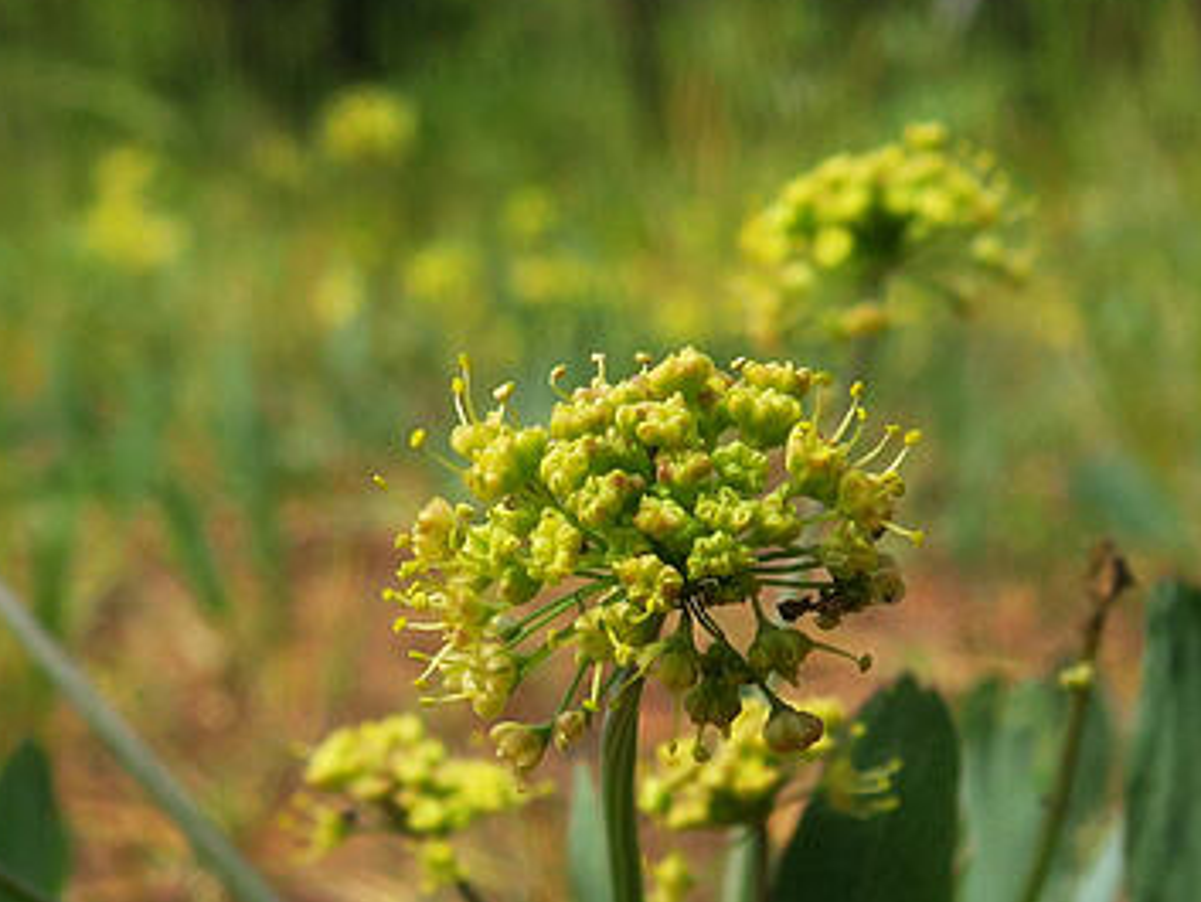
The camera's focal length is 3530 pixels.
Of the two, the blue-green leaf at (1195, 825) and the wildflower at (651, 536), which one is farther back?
the blue-green leaf
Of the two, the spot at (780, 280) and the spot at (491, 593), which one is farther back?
the spot at (780, 280)
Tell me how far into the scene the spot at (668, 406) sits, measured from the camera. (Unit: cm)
roughly 19.9 centimetres
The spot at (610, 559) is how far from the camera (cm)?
roughly 20.2 centimetres
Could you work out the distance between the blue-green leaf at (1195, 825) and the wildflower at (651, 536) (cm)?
roughly 6.6 centimetres
